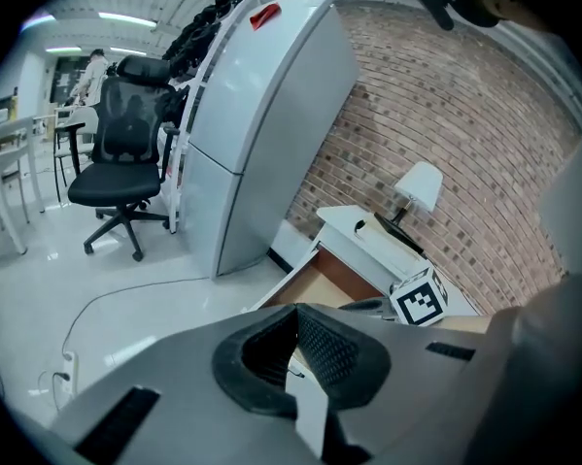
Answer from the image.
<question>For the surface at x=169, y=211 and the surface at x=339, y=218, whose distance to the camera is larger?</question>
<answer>The more distant is the surface at x=169, y=211.</answer>
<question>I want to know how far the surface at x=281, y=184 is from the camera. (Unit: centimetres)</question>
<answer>79.2 cm, roughly.</answer>
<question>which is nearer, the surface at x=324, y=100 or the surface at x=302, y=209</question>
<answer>the surface at x=324, y=100</answer>
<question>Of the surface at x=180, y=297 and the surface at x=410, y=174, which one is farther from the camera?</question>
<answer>The surface at x=180, y=297 sits farther back.</answer>
